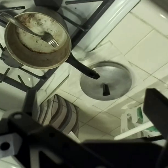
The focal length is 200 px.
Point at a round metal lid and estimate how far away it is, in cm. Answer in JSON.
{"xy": [115, 82], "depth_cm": 60.0}
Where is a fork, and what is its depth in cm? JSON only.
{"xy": [48, 38], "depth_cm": 52.3}
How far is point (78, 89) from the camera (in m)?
0.677
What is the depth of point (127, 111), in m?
0.716
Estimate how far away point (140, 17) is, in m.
0.484
